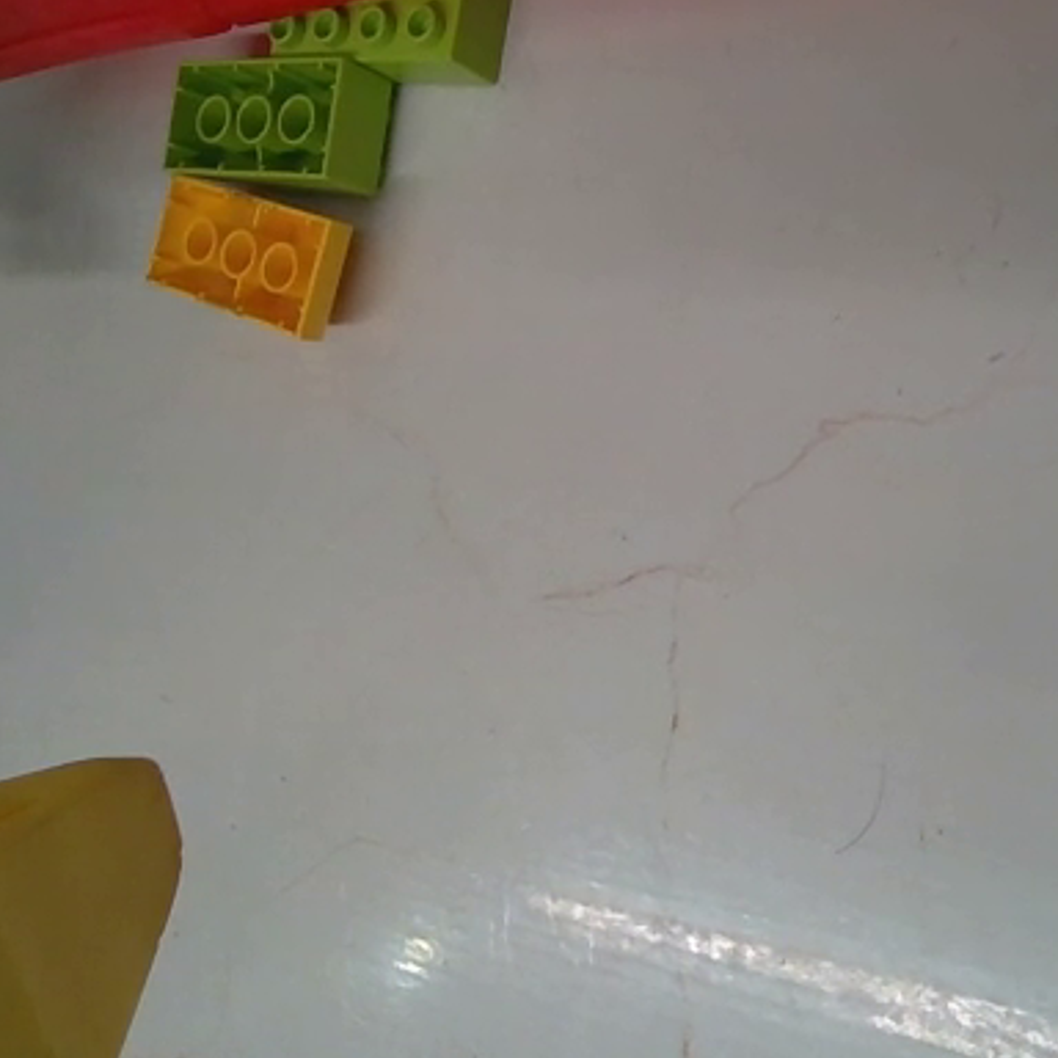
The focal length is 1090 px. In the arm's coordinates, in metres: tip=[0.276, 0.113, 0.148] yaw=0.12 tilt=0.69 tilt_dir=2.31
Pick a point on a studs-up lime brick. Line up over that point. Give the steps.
Studs-up lime brick: at (439, 31)
Going straight down, the gripper lands at: (1000, 651)
Gap right in the image: about -0.127 m
Gap up in the image: about 0.143 m
Image right, in the arm's axes = (cos(yaw), sin(yaw)) = (cos(0.12), sin(0.12)) = (0.993, 0.120)
Image up, in the arm's axes = (-sin(yaw), cos(yaw)) = (-0.120, 0.993)
Move = gap right * image right + gap up * image up = -0.127 * (0.993, 0.120) + 0.143 * (-0.120, 0.993) = (-0.143, 0.127) m
Goal = tip + move = (0.276, 0.113) + (-0.143, 0.127) = (0.133, 0.240) m
Distance to move = sqrt((-0.143)^2 + 0.127^2) = 0.191 m
Lined up before moving (within 0.02 m)? 0.191 >= 0.02, so no
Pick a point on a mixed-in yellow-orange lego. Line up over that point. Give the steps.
Mixed-in yellow-orange lego: at (254, 257)
Going straight down, the gripper lands at: (1000, 651)
Gap right in the image: about -0.186 m
Gap up in the image: about 0.093 m
Image right, in the arm's axes = (cos(yaw), sin(yaw)) = (cos(0.12), sin(0.12)) = (0.993, 0.120)
Image up, in the arm's axes = (-sin(yaw), cos(yaw)) = (-0.120, 0.993)
Move = gap right * image right + gap up * image up = -0.186 * (0.993, 0.120) + 0.093 * (-0.120, 0.993) = (-0.196, 0.070) m
Goal = tip + move = (0.276, 0.113) + (-0.196, 0.070) = (0.080, 0.183) m
Distance to move = sqrt((-0.196)^2 + 0.070^2) = 0.208 m
Lined up before moving (within 0.02 m)? 0.208 >= 0.02, so no
